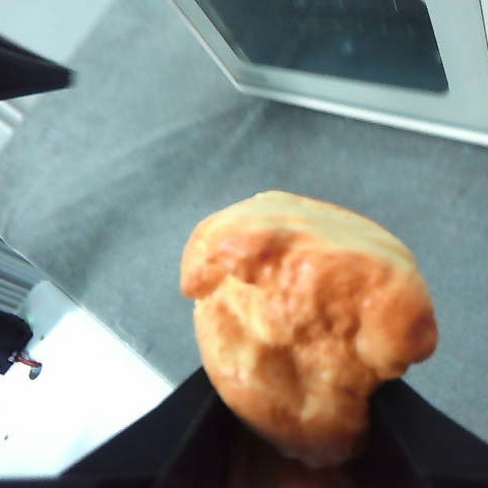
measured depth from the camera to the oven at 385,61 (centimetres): 33.6
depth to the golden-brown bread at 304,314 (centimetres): 7.9
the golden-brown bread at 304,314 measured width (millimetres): 47
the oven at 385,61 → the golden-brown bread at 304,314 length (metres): 0.302
